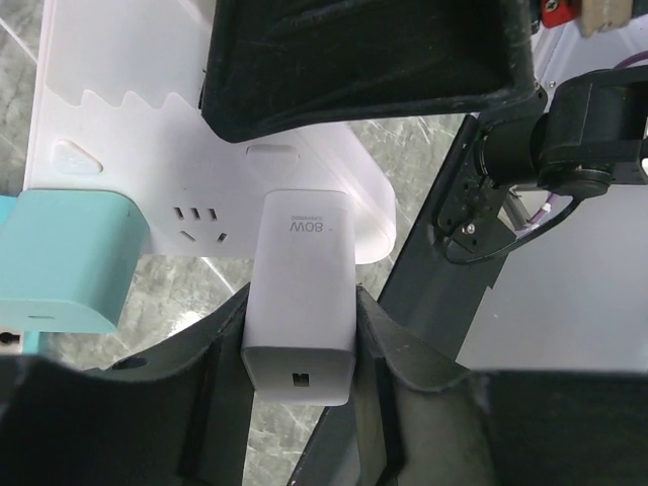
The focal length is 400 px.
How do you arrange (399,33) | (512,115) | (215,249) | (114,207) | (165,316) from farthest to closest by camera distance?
(512,115)
(165,316)
(215,249)
(114,207)
(399,33)

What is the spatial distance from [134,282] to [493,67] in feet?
0.854

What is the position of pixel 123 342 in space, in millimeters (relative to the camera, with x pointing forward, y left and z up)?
(269, 136, -66)

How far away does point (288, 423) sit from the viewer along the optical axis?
331 mm

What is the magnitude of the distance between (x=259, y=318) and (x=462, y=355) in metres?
0.358

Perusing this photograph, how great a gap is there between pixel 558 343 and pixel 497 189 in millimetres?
228

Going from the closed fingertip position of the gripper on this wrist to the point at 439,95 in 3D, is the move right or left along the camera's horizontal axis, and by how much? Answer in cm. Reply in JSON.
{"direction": "right", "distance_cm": 2.9}

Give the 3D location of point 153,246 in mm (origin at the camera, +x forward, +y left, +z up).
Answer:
(157, 67, 0)

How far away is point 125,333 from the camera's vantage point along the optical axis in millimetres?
269

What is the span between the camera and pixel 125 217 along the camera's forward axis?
0.134 m

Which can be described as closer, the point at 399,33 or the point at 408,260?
the point at 399,33

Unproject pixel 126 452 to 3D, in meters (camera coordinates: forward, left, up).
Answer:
(0.053, 0.027, -0.028)

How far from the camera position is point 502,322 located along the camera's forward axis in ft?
1.434

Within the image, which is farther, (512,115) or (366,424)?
(512,115)

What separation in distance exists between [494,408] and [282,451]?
0.343 meters

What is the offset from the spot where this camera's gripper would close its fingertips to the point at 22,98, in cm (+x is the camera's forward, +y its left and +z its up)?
(8.4, 17.3, 10.5)

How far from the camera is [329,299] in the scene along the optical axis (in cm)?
11.2

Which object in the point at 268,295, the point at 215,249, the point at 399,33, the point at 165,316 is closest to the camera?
the point at 399,33

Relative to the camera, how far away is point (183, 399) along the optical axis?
0.065 m

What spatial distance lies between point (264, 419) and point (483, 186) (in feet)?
0.975

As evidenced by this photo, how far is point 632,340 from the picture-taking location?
56.7 cm

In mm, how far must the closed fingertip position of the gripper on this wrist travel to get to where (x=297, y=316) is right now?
41

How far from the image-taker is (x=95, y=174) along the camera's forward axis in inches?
5.20

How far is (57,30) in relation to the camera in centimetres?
10.6

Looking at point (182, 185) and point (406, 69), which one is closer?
point (406, 69)

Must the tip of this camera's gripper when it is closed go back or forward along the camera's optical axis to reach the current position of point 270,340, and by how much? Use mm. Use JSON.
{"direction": "back", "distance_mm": 45}

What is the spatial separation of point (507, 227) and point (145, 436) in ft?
1.438
